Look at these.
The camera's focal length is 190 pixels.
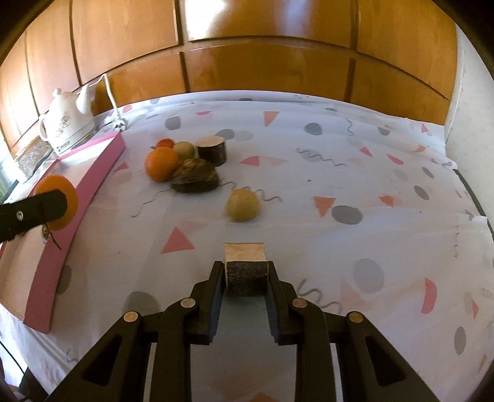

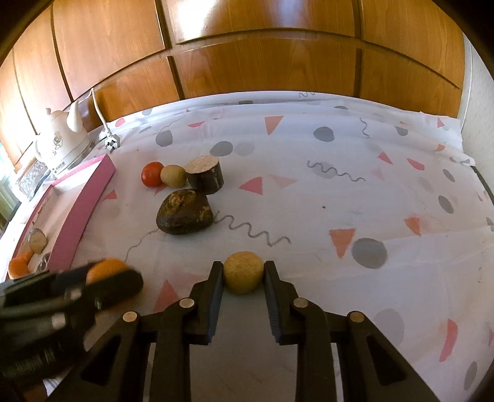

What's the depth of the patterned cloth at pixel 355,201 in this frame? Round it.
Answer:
roughly 15 cm
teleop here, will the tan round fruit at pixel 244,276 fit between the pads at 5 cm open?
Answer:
yes
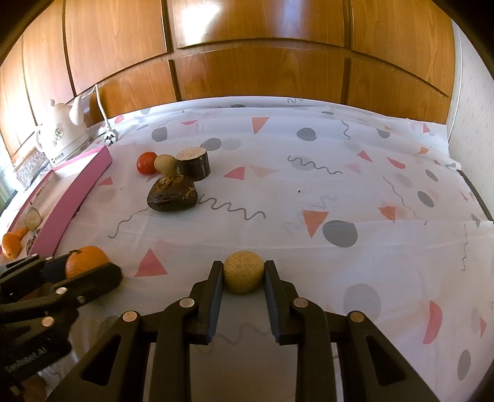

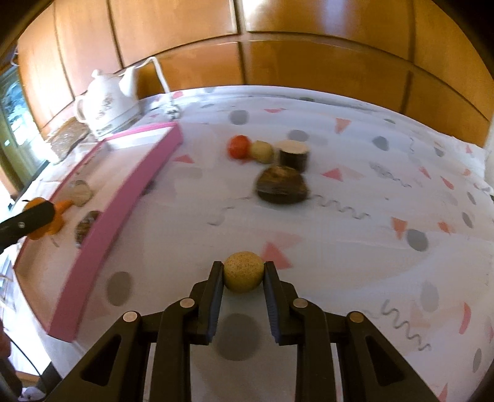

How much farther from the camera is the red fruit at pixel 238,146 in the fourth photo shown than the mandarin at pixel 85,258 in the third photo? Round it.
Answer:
11 cm
